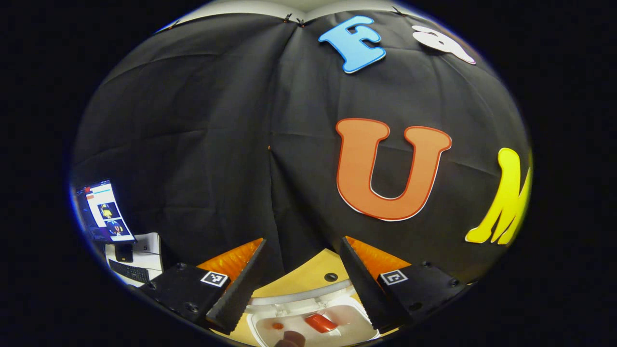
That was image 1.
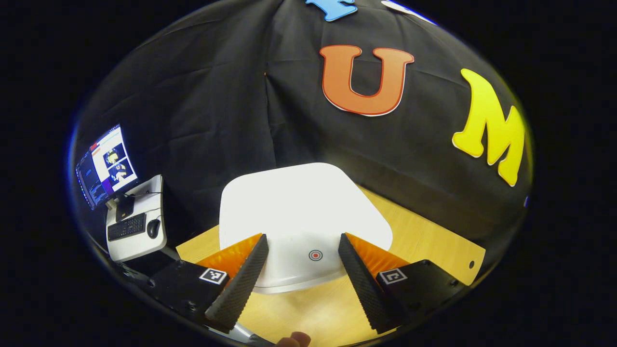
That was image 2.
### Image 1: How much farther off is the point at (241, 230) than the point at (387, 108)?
The gap is 11.5 inches.

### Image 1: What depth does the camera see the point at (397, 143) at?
11.9 inches from the camera.

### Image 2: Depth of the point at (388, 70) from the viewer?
That's 10.7 inches.

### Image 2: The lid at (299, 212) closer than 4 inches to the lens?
nope

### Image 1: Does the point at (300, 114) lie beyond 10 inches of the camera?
yep

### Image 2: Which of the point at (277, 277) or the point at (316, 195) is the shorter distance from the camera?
That would be the point at (277, 277).

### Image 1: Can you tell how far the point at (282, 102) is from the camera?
Around 20.0 inches.

